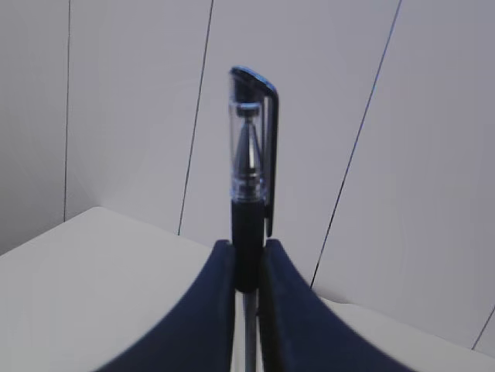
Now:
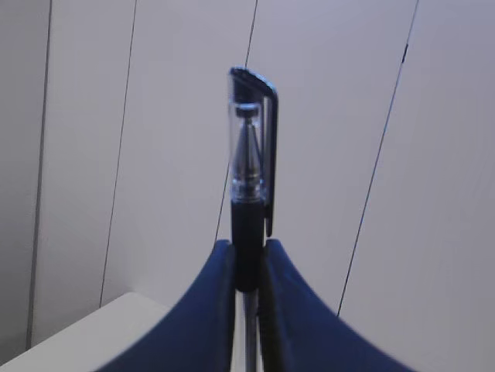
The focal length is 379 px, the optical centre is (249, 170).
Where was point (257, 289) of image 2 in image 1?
on the gripper
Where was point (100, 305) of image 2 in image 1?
[64, 219]
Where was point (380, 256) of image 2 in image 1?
[386, 160]
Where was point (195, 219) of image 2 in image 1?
[168, 122]
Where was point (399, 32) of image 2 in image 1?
out of view
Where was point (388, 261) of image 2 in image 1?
[396, 165]
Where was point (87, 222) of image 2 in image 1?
[39, 128]
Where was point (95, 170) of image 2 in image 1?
[42, 63]
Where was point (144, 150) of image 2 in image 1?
[100, 36]
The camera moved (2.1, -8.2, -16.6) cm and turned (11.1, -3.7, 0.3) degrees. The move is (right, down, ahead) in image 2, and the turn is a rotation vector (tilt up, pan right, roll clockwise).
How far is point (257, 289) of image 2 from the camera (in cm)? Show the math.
Match in image 1: it moves with the camera, so can't triangulate
Depth ≈ 11.3 cm
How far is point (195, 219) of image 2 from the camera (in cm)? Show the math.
Match in image 1: (168, 122)
Lens distortion: small
Without the rotation = (168, 122) rotated by (-11.1, 3.7, -0.3) degrees = (194, 196)
Shift in y = 196 − 219 = -23 px
Pixels from centre = 196 − 170 = 26 px
Depth = (focal length × move down − pixels from centre × move ahead) ÷ shift = (379 × (-8.2) − 26 × (-16.6)) ÷ (-23) = (-3107.8 − (-431.6)) ÷ (-23) = -2676.2 ÷ (-23) = 116.4 cm
